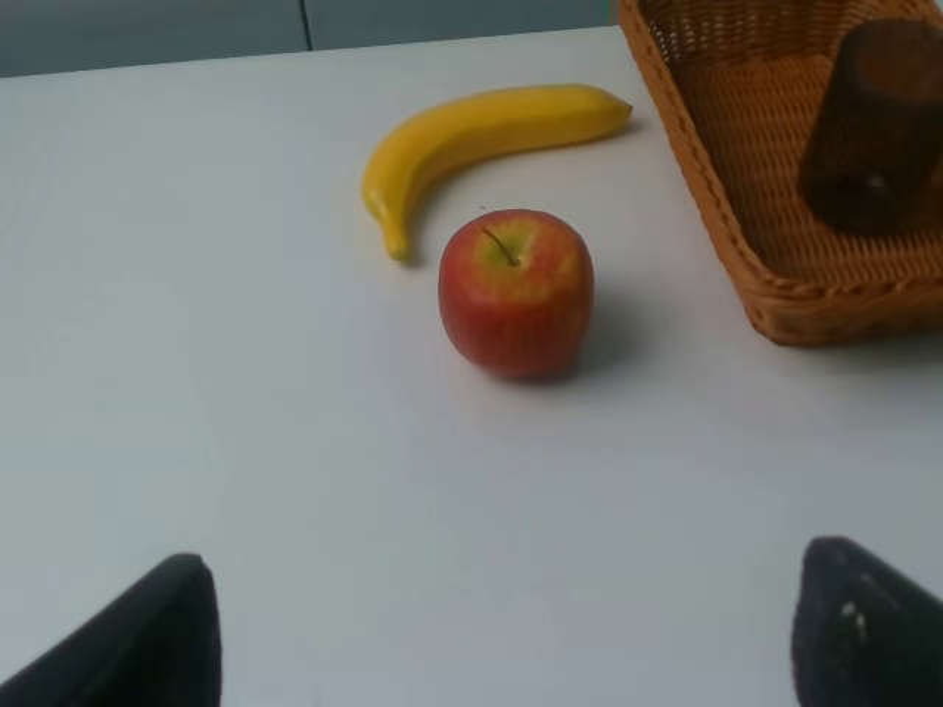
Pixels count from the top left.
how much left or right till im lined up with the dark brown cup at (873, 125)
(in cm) right 19.3 cm
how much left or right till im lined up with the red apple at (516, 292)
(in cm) right 1.5 cm
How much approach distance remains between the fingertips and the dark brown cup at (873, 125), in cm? 35.3 cm
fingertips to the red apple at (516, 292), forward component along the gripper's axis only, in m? 0.292 m
